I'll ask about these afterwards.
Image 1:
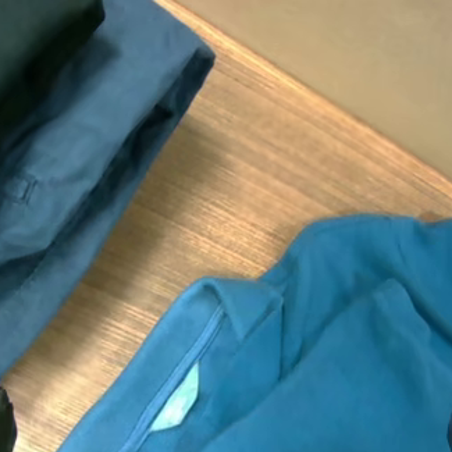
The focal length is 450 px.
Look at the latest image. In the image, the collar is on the left.
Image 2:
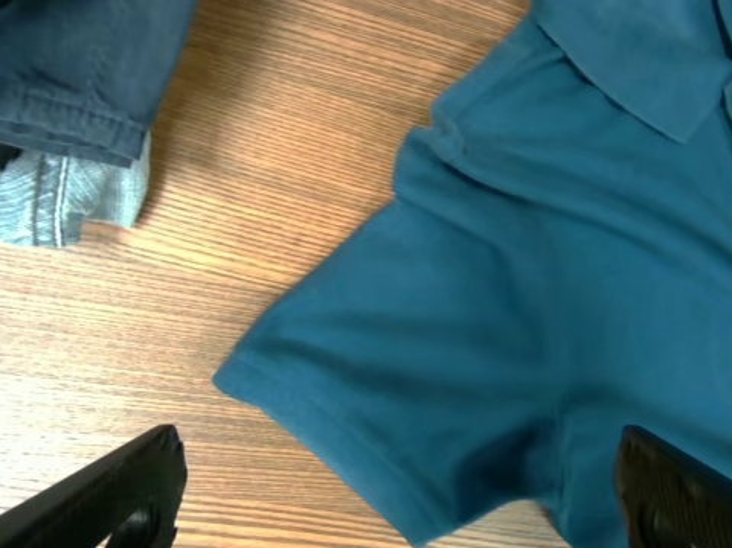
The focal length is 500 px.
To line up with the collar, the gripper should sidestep right.
